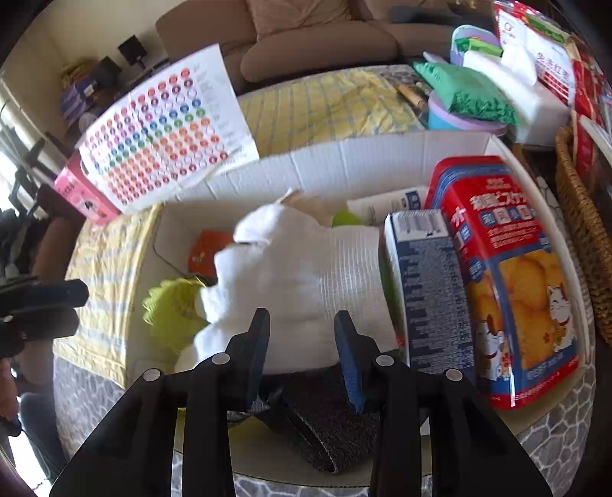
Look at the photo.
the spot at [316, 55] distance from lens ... 66.0 cm.
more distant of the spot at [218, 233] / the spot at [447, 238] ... The spot at [218, 233].
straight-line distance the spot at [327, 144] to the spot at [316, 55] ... 83.6 cm.
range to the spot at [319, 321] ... 13.4 cm.
